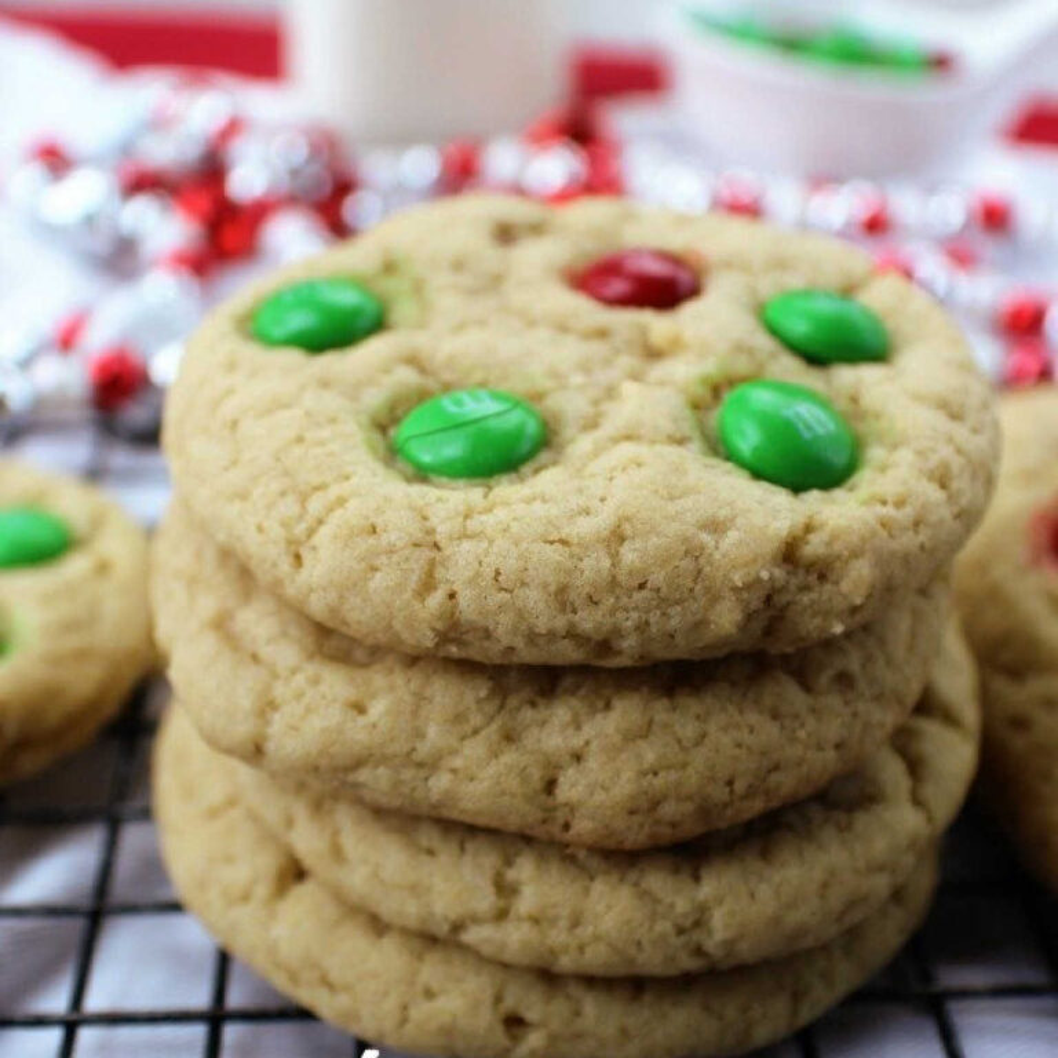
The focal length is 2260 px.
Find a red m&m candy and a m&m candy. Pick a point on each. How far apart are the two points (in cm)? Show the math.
Red m&m candy: pixel (639, 280), depth ≈ 22.5 cm
M&m candy: pixel (470, 434), depth ≈ 19.9 cm
Offset across the image ≈ 2.3 cm
Depth offset = 22.5 - 19.9 = 2.6 cm
Distance = √(offset across the image² + depth offset²) = √(2.3² + 2.6²) = 3.5 cm
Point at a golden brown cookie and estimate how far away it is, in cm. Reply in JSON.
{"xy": [579, 438], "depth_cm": 20.4}
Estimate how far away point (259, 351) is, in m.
0.215
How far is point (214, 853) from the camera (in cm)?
21.9
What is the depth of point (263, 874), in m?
0.215
